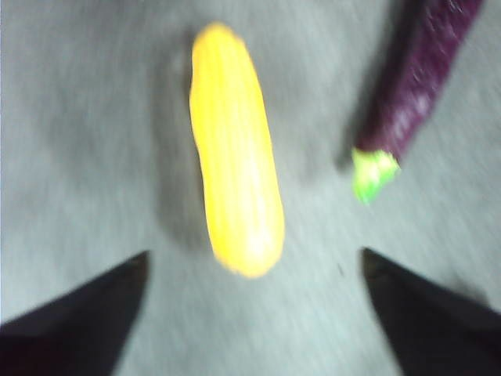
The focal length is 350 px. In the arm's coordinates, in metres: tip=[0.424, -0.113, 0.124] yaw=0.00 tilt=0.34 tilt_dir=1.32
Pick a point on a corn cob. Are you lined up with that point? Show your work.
Corn cob: at (236, 200)
Going straight down, the gripper lands at: (247, 236)
Error right in the image ≈ -0.006 m
Error up in the image ≈ 0.019 m
Image right, in the arm's axes = (cos(yaw), sin(yaw)) = (cos(0.00), sin(0.00)) = (1.000, 0.000)
Image up, in the arm's axes = (-sin(yaw), cos(yaw)) = (0.000, 1.000)
Move = error right × image right + error up × image up = -0.006 × (1.000, 0.000) + 0.019 × (0.000, 1.000) = (-0.006, 0.019) m
New position = tip + move = (0.424, -0.113) + (-0.006, 0.019) = (0.418, -0.094) m
Distance to move = √((-0.006)² + 0.019²) = 0.01992 m
Lined up (within 0.02 m)? 0.01992 < 0.02, so yes
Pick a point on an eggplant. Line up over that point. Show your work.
Eggplant: at (419, 82)
Going straight down, the gripper lands at: (247, 236)
Error right in the image ≈ 0.104 m
Error up in the image ≈ 0.087 m
Image right, in the arm's axes = (cos(yaw), sin(yaw)) = (cos(0.00), sin(0.00)) = (1.000, 0.000)
Image up, in the arm's axes = (-sin(yaw), cos(yaw)) = (0.000, 1.000)
Move = error right × image right + error up × image up = 0.104 × (1.000, 0.000) + 0.087 × (0.000, 1.000) = (0.104, 0.087) m
New position = tip + move = (0.424, -0.113) + (0.104, 0.087) = (0.528, -0.026) m
Distance to move = √(0.104² + 0.087²) = 0.136 m
Lined up before moving (within 0.02 m)? 0.136 ≥ 0.02, so no
